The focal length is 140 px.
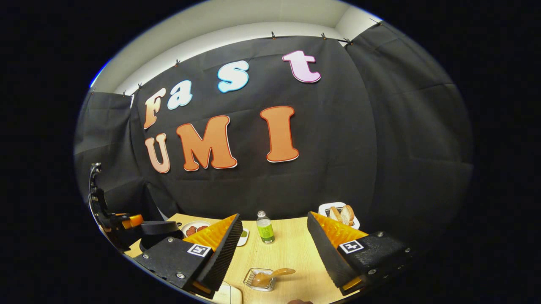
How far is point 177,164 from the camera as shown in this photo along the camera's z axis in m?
0.706

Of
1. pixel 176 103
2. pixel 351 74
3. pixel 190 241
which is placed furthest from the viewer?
pixel 176 103

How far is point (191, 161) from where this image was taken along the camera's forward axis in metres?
0.686

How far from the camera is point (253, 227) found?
622 millimetres

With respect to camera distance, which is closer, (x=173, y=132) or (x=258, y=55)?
(x=258, y=55)

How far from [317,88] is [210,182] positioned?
0.841 metres

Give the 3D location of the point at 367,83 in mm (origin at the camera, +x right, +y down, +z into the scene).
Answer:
(569, -487, 535)

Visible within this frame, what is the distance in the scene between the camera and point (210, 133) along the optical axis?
65.0 centimetres

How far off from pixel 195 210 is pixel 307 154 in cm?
85.9

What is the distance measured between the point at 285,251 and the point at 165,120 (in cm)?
107.8

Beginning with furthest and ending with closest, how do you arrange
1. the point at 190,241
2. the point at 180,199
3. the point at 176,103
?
the point at 180,199 → the point at 176,103 → the point at 190,241

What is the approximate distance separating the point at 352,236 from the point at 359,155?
693mm

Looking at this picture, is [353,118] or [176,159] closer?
[353,118]

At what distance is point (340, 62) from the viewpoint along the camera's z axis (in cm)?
55.1

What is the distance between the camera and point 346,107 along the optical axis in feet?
1.949

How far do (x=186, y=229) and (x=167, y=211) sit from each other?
0.593 meters

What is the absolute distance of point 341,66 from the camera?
0.555 meters

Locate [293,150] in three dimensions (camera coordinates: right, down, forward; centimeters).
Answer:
(11.2, -2.5, 66.0)

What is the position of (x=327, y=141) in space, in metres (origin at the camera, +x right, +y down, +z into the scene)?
(0.283, -0.081, 0.636)

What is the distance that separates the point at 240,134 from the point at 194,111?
13.16 inches

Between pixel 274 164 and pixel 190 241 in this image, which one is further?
pixel 274 164

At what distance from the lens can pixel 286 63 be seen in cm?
58.2

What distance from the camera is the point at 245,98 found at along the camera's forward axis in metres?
0.623
